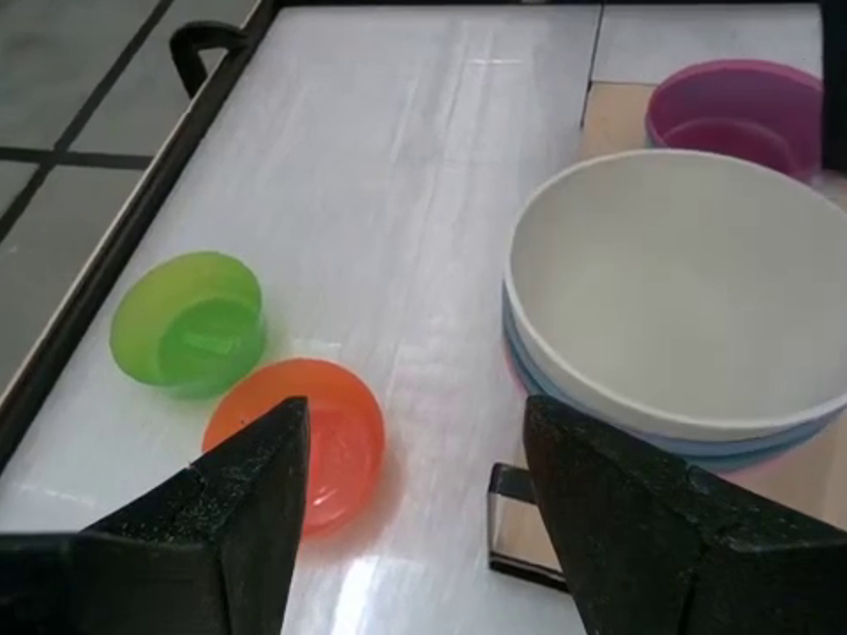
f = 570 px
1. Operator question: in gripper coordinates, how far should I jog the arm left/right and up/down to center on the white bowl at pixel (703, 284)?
right: 15.1 cm / down: 2.1 cm
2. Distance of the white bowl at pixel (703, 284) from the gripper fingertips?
22.6 cm
